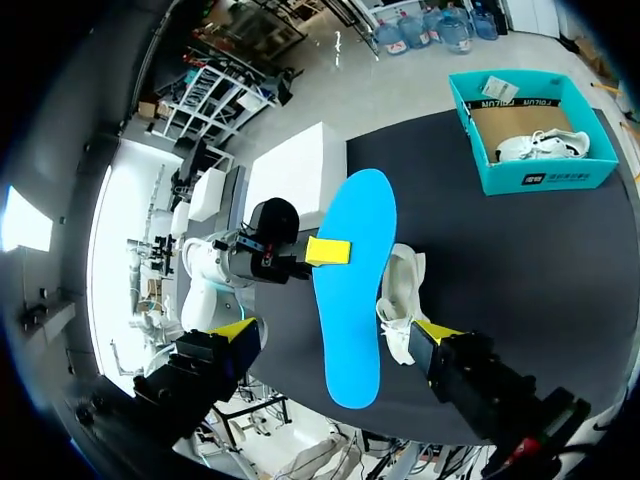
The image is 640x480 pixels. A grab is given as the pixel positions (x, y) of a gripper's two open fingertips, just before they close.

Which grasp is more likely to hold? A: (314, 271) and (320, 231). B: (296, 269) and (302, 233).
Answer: A

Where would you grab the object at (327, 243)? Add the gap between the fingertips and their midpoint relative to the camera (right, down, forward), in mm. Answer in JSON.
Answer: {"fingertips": [[316, 279], [319, 223]], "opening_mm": 55, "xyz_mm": [-17, 4, 201]}

